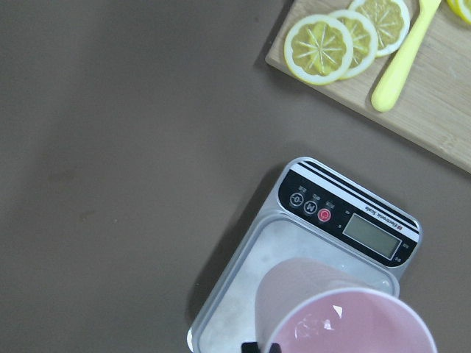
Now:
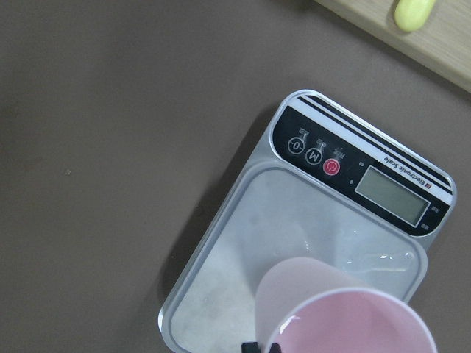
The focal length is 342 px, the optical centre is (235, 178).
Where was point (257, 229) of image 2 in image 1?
[268, 265]
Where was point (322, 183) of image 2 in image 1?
[317, 228]
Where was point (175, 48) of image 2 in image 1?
[201, 122]
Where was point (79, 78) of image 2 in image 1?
[125, 146]
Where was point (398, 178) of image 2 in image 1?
[376, 222]
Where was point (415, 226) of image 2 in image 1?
[390, 259]
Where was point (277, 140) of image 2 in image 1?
[281, 196]
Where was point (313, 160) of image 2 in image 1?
[310, 210]
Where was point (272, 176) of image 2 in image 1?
[279, 224]
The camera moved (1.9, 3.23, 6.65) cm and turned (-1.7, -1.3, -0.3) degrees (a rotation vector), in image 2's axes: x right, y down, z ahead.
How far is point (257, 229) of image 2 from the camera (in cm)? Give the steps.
Match in image 1: (268, 265)
Lens distortion: small
With the camera's turn undone = (268, 265) rotated by (1.7, 1.3, 0.3) degrees = (275, 255)
Disparity in y = 255 - 229 = 26 px
Pixels from centre = 255 - 178 = 77 px
Depth = (focal length * move down - pixels from centre * move ahead) / disparity = (342 * 3.23 - 77 * 6.65) / 26 = (1104.66 - 512.05) / 26 = 592.61 / 26 = 22.8 cm
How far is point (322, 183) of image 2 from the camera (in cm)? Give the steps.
Match in image 1: (317, 228)
Lens distortion: small
With the camera's turn undone = (317, 228) rotated by (1.7, 1.3, 0.3) degrees = (325, 218)
Disparity in y = 218 - 183 = 35 px
Pixels from centre = 218 - 178 = 40 px
Depth = (focal length * move down - pixels from centre * move ahead) / disparity = (342 * 3.23 - 40 * 6.65) / 35 = (1104.66 - 266) / 35 = 838.66 / 35 = 24.0 cm
